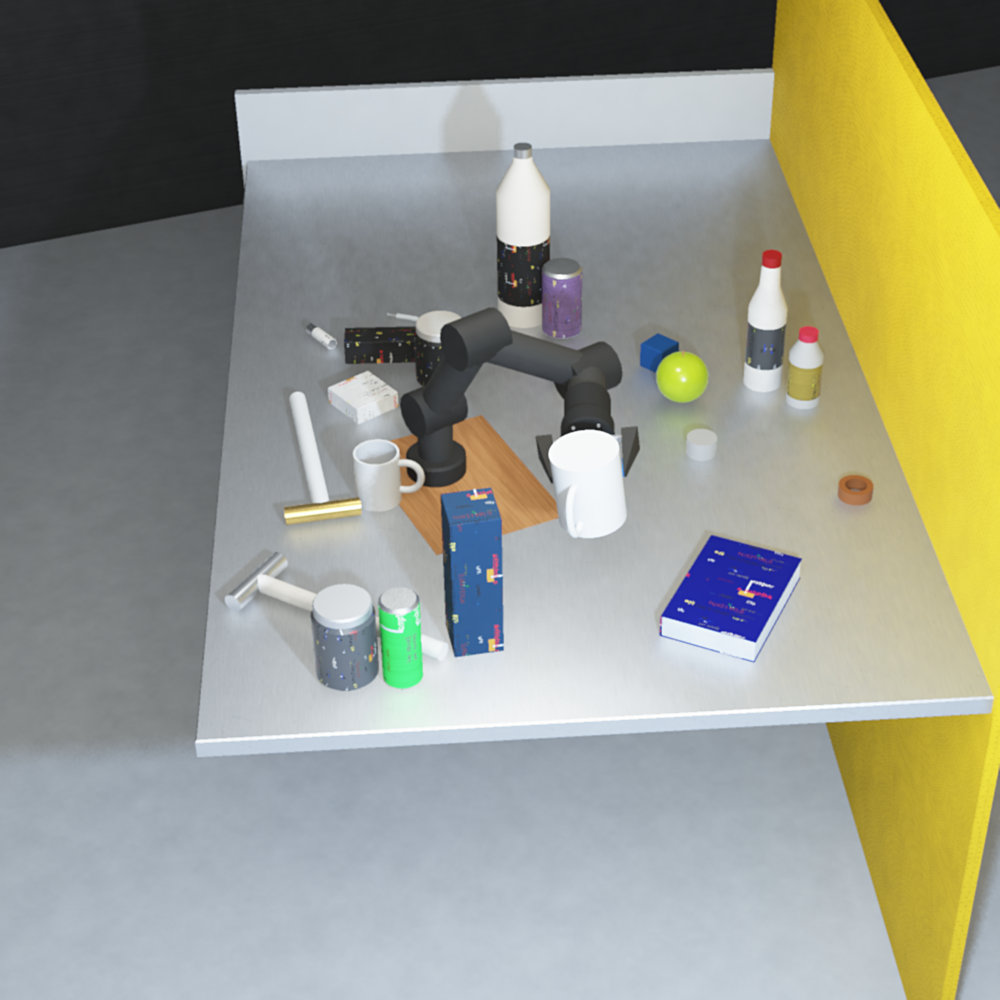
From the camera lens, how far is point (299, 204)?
360.6 centimetres

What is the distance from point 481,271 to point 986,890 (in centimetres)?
135.6

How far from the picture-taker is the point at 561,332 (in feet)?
10.480

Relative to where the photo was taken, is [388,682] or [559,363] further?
[559,363]

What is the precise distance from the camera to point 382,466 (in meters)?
2.782

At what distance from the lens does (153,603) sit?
3.851m

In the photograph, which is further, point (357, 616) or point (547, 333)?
point (547, 333)

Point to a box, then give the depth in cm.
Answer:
(473, 571), 248.5 cm

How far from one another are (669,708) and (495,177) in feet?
4.949

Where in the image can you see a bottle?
[766, 328]

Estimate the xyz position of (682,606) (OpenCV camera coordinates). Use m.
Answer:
(0.244, 0.143, 2.590)

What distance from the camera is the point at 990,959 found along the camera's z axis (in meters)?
3.096

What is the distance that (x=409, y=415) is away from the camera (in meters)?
2.830

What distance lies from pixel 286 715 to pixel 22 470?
6.366 ft

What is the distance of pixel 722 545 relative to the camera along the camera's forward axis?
2.696 m

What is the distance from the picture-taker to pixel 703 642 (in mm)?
2570

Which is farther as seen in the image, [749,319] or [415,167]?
[415,167]

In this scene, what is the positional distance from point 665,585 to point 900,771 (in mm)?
588

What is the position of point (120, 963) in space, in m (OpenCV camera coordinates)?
(-0.611, 0.746, 3.115)
